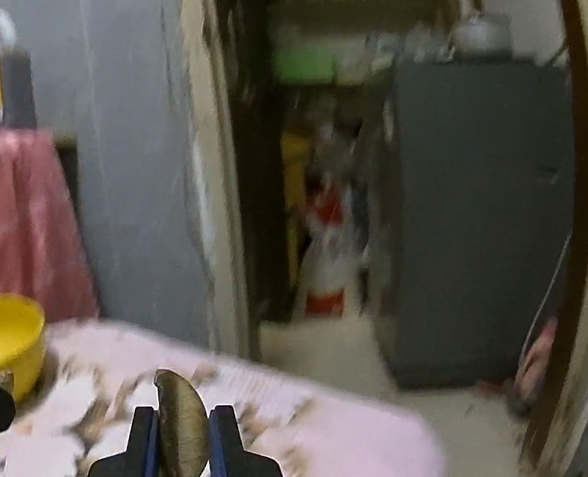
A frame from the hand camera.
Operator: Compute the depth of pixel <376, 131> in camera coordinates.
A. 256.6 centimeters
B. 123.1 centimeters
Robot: B
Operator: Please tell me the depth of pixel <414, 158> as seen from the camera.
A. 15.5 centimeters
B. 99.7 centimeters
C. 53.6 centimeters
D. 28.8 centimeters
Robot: B
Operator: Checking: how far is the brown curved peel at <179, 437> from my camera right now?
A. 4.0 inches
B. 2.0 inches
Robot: A
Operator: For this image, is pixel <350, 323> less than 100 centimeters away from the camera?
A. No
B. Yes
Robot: A
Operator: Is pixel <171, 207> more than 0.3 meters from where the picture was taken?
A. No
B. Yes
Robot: B
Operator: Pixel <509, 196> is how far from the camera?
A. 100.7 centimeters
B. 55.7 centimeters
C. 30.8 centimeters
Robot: A
